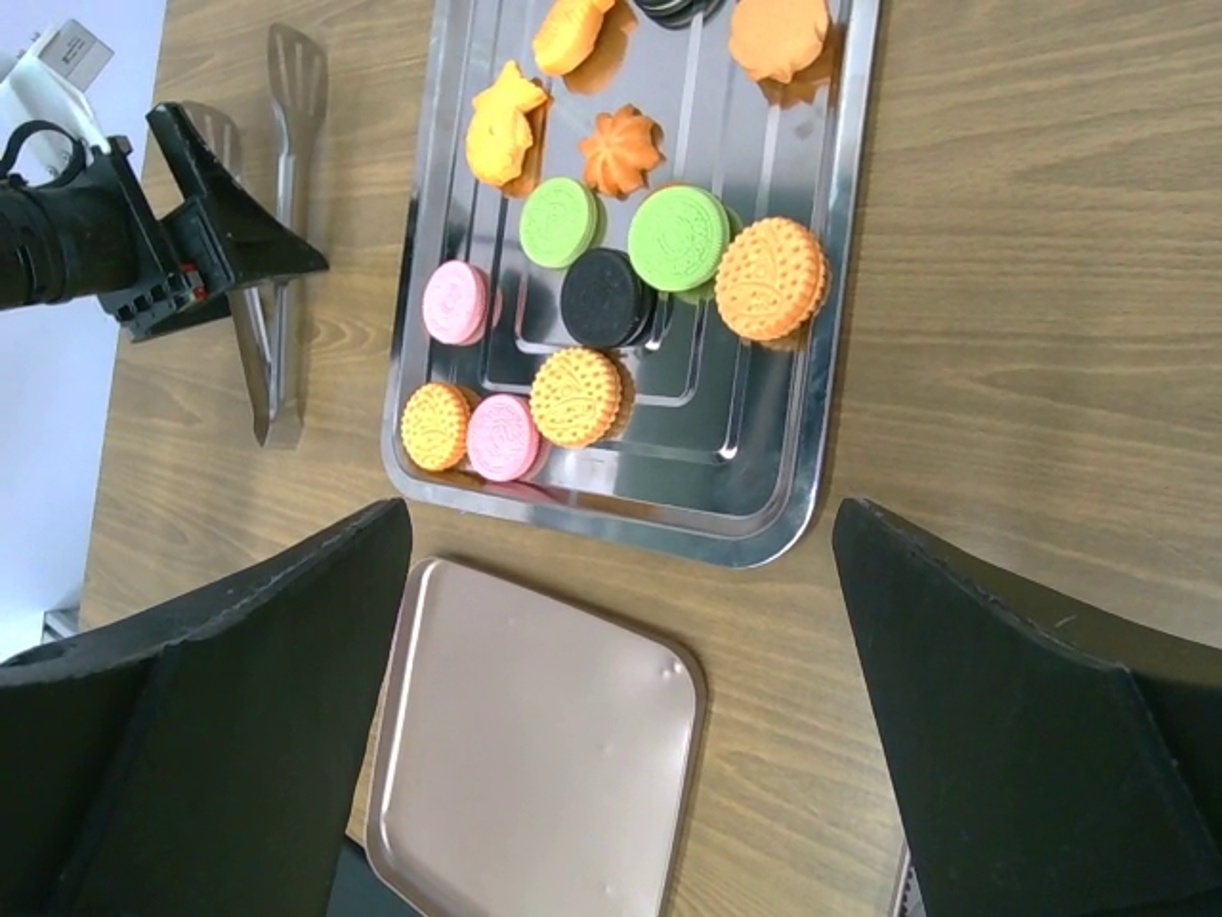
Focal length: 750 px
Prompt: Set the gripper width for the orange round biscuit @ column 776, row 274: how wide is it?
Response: 4.8cm

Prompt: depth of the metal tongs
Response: 51.6cm

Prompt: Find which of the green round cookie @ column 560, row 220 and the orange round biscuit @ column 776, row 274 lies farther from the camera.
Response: the green round cookie

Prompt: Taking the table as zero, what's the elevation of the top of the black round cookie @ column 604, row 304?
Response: 1.5cm

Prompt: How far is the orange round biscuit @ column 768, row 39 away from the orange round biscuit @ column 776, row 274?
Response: 9.9cm

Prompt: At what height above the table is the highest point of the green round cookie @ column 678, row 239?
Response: 1.6cm

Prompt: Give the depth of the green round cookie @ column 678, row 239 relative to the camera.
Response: 32.1cm

